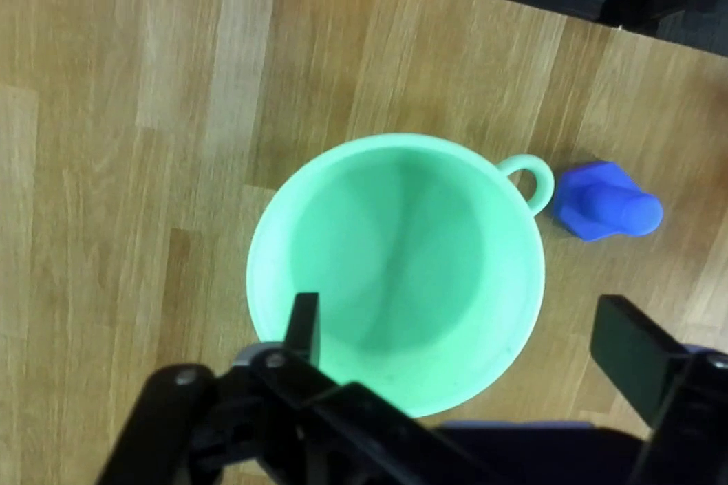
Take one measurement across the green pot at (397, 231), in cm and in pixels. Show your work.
Physical span ~ 15.4 cm
Opposite edges: (251, 243), (541, 299)
Span in the image = sqrt((541 - 251)**2 + (299 - 243)**2) = 295 px
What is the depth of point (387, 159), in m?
0.295
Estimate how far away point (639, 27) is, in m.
0.300
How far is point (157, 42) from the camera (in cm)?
28.0
